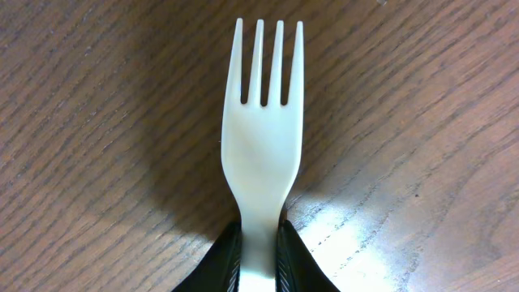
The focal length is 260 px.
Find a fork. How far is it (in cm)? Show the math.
Location: (262, 129)
Edges: (221, 154), (300, 157)
Span in pixels = sqrt((300 - 221)**2 + (157 - 154)**2) = 79 px
True span ~ 2.5 cm
Distance from the camera = focal length * true span / span in pixels = 260 * 2.5 / 79 = 8.2 cm
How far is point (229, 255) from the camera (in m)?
0.072
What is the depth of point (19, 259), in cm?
10.3
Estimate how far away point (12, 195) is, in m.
0.096
